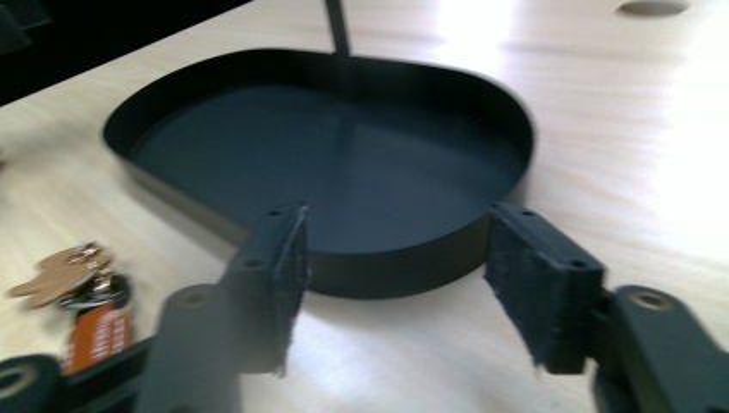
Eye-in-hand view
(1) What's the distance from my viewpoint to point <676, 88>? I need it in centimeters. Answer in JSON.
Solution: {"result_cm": 23.4}
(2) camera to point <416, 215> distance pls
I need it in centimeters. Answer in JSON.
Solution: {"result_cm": 18.4}
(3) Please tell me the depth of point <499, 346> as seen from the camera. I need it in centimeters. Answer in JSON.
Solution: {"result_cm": 13.4}
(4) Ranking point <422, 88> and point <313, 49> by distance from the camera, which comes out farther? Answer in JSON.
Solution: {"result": "point <313, 49>"}
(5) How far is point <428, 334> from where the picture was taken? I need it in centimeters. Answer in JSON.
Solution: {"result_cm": 14.1}
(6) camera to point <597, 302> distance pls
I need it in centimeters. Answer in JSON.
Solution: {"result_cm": 6.8}
